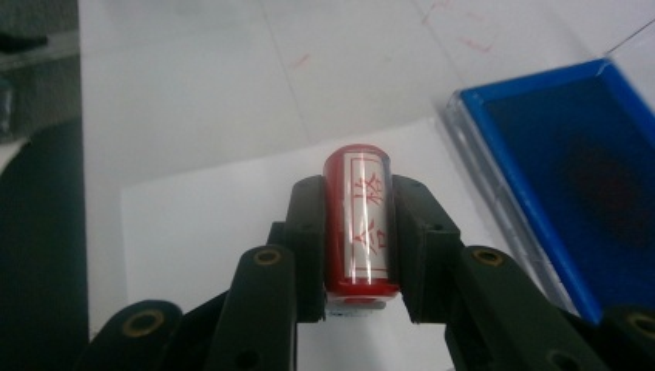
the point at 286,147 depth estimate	16.6 cm
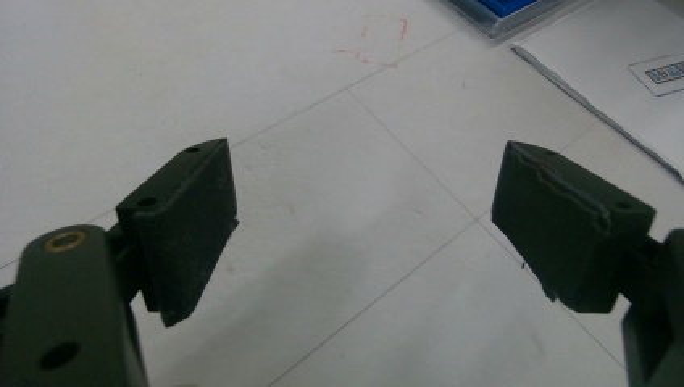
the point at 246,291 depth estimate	13.0 cm
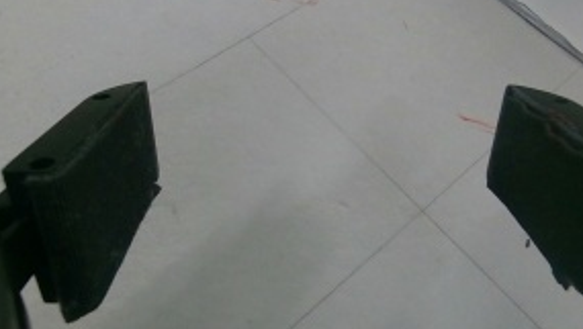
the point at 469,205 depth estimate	14.4 cm
